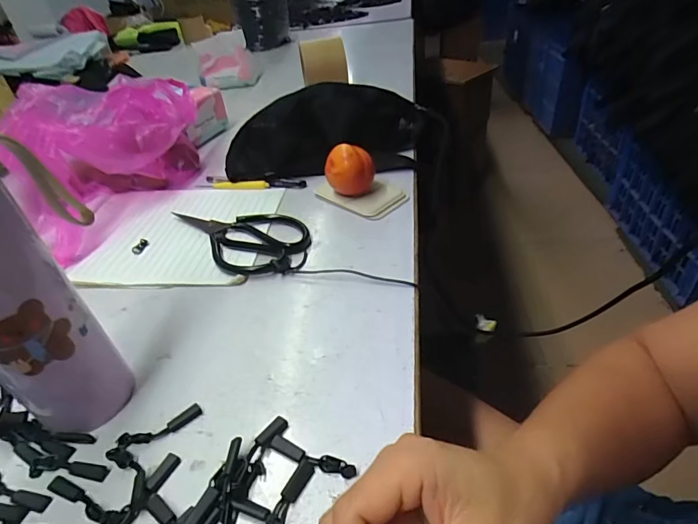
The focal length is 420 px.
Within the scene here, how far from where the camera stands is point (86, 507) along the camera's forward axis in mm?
258

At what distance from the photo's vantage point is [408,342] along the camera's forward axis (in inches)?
13.15

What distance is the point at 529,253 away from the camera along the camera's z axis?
1984mm

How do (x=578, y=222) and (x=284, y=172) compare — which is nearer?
(x=284, y=172)

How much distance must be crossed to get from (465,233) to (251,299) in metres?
1.755

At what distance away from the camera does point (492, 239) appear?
2024 mm

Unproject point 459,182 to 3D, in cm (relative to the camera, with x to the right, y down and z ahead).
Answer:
(48.9, -35.2, 187.9)

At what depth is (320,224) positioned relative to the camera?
47.7 cm

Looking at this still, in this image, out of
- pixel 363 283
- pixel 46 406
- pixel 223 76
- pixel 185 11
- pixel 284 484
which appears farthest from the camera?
pixel 185 11

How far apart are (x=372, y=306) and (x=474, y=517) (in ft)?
0.683

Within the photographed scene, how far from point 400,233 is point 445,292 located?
1598 millimetres

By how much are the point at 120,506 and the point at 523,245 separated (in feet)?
6.559

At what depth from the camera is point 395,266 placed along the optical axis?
405mm

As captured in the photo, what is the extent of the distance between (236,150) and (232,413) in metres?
0.372

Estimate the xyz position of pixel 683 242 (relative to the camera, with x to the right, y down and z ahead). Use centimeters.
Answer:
(100.4, -5.9, 127.0)

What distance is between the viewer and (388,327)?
0.348 metres

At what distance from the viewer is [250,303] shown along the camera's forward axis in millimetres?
390

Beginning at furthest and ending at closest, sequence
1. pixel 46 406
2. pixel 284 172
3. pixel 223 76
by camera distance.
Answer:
pixel 223 76 → pixel 284 172 → pixel 46 406

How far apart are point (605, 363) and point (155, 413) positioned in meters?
0.318

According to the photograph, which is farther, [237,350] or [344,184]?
[344,184]

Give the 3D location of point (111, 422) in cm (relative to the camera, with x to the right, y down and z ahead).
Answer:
(-17.1, 11.5, 30.4)

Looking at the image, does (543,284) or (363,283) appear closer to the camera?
(363,283)

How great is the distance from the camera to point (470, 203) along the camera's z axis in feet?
6.549
